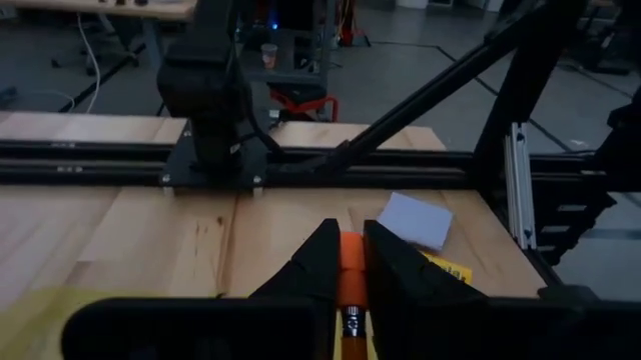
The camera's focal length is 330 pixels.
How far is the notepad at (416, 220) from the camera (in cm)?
37.4
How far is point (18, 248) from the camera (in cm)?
32.0
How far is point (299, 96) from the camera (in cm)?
211.4
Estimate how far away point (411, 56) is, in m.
4.227
